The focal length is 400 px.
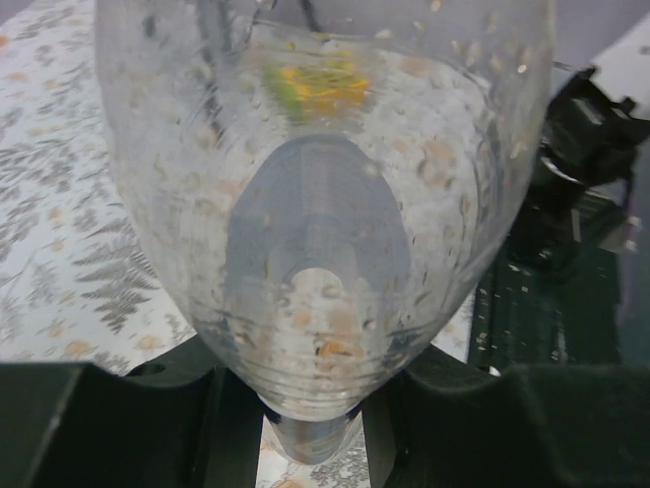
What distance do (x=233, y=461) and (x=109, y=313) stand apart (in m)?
0.313

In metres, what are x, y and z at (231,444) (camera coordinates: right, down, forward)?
(-0.018, 0.041, 0.083)

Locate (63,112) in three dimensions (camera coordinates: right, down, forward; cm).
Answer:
(-30.8, -16.4, 47.9)

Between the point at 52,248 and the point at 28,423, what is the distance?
0.419m

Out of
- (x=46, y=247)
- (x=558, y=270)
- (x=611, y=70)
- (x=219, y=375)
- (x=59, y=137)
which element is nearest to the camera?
(x=219, y=375)

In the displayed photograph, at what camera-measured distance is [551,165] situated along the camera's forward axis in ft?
1.260

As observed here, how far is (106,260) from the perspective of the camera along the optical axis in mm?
378

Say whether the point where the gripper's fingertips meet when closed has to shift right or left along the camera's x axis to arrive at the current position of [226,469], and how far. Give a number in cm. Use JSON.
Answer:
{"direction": "left", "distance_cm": 1.7}

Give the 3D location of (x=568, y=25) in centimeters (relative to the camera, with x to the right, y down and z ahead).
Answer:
(36.3, -32.0, 56.8)

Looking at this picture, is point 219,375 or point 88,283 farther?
point 88,283

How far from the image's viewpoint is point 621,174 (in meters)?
0.373

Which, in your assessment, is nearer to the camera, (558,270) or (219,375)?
(219,375)

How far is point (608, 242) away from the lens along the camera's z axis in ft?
1.431

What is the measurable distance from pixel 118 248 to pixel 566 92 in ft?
1.451

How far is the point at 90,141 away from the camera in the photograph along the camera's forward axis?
1.498 ft

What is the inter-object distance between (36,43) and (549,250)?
70.9cm

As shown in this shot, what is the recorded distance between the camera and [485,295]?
1.295 feet

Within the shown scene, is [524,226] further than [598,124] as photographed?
Yes

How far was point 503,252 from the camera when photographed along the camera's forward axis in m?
0.423

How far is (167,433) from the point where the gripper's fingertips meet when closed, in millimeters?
98

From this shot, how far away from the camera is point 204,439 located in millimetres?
64

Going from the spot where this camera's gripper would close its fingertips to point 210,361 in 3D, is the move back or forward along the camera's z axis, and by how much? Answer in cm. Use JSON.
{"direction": "back", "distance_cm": 6.9}

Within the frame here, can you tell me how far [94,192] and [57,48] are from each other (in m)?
0.280

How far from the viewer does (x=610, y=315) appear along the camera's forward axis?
1.273 ft

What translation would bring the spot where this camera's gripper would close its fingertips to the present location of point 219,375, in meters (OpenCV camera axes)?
(-0.017, 0.006, -0.075)

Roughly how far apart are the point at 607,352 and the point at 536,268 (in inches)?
3.85

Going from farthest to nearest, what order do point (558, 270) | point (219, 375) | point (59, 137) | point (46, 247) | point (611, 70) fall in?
point (59, 137), point (558, 270), point (46, 247), point (611, 70), point (219, 375)
